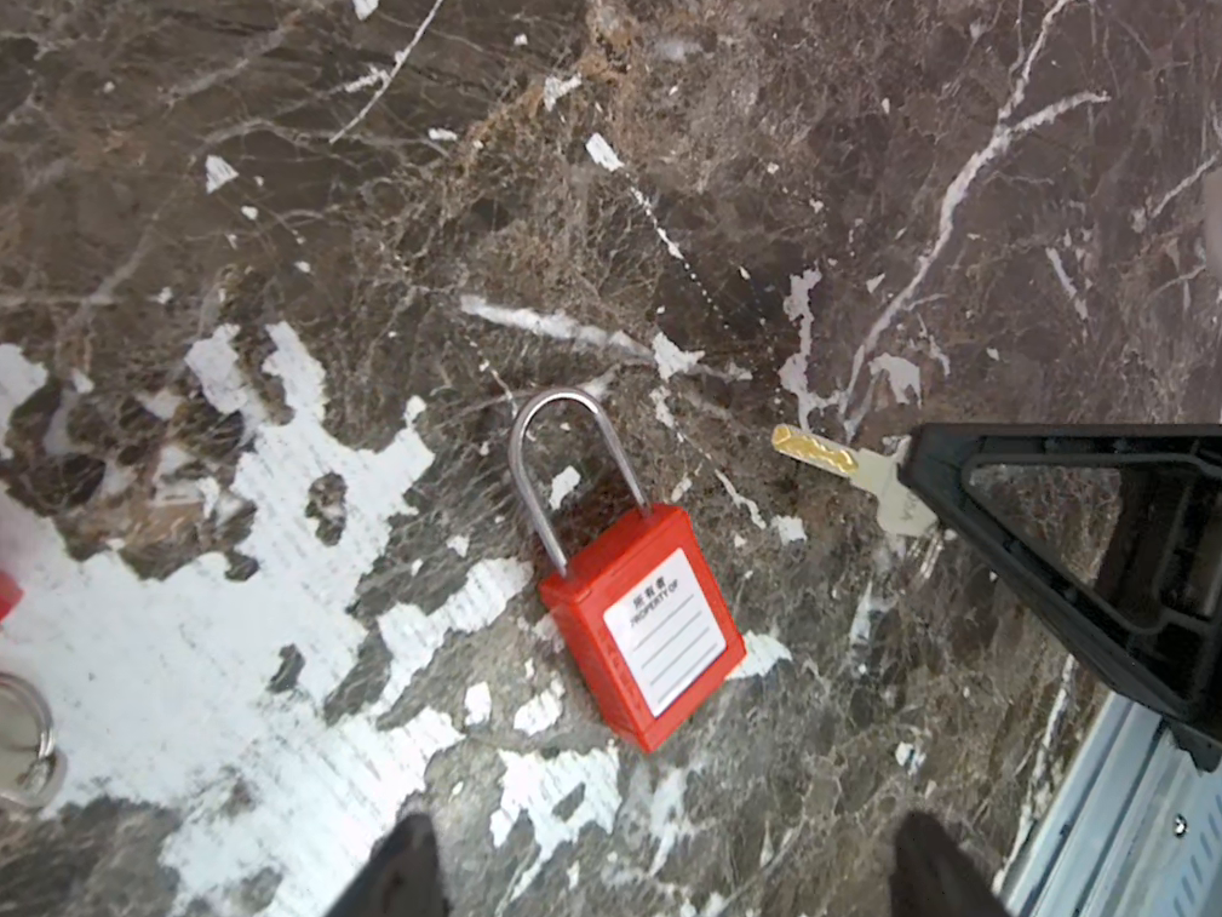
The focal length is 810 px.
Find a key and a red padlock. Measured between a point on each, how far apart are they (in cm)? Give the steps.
Key: at (826, 452), depth ≈ 24.0 cm
Red padlock: at (632, 599), depth ≈ 20.1 cm
Gap across the image ≈ 6.4 cm
Depth gap = 24.0 - 20.1 = 3.9 cm
Total distance = sqrt(gap across the image^2 + depth gap^2) = sqrt(6.4^2 + 3.9^2) = 7.5 cm
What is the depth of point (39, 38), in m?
0.156
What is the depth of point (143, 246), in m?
0.164
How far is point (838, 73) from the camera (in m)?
0.278
